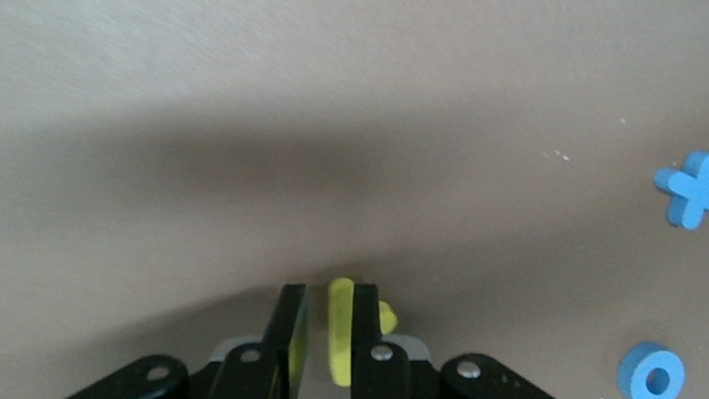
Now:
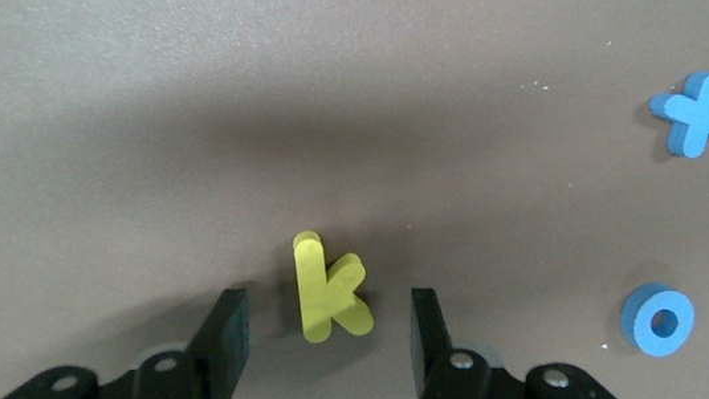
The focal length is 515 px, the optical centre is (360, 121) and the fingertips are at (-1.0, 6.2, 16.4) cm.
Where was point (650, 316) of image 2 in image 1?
[645, 373]
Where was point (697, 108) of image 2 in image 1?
[696, 184]
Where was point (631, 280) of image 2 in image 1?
[630, 337]
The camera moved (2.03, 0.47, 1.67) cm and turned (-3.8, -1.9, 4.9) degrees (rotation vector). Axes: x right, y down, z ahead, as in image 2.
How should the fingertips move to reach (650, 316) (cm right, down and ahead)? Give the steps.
Same point in image 1: (645, 373)
Lens distortion: small
With the camera's turn undone = (645, 373) rotated by (3.8, 1.9, -4.9) degrees = (678, 311)
Disparity in x = 678 - 650 = 28 px
Pixels from centre = 678 - 360 = 318 px
Depth = (focal length × move right - pixels from centre × move ahead) / disparity = (515 × 2.03 - 318 × 1.67) / 28 = (1045.45 - 531.06) / 28 = 514.39 / 28 = 18.4 cm
Right of the camera = (x - centre x) × depth / focal length = (650 - 360) × 18.4 / 515 = 10.4 cm
Down from the camera = (y - centre y) × depth / focal length = (316 - 121) × 18.4 / 515 = 7.0 cm
From the fingertips = (right, down, depth) - fingertips = (10.4, 7.0, 18.4) - (-1.0, 6.2, 16.4) = (11.4, 0.8, 2.0) cm
Between the fingers? no
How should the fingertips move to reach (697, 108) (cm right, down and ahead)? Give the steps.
Same point in image 1: (696, 184)
Lens distortion: small
With the camera's turn undone = (696, 184) rotated by (3.8, 1.9, -4.9) degrees = (722, 121)
Disparity in x = 722 - 697 = 25 px
Pixels from centre = 722 - 360 = 362 px
Depth = (focal length × move right - pixels from centre × move ahead) / disparity = (515 × 2.03 - 362 × 1.67) / 25 = (1045.45 - 604.54) / 25 = 440.91 / 25 = 17.6 cm
Right of the camera ≈ 11.7 cm
Down from the camera ≈ -0.5 cm
From the fingertips = (right, down, depth) - fingertips = (11.7, -0.5, 17.6) - (-1.0, 6.2, 16.4) = (12.7, -6.7, 1.2) cm
Between the fingers? no
